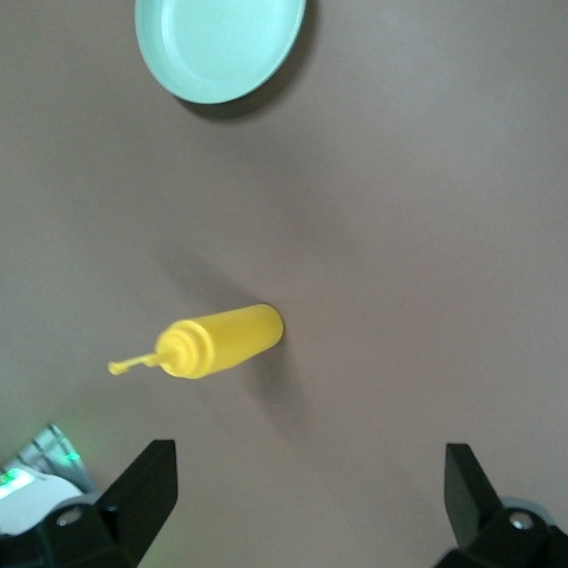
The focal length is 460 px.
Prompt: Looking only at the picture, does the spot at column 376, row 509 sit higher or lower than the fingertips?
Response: lower

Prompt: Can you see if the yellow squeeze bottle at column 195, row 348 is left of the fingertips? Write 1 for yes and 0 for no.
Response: 1

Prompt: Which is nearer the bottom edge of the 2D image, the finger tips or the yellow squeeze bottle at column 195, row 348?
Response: the finger tips

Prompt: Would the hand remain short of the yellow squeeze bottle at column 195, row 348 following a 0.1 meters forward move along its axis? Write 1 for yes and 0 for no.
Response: 1

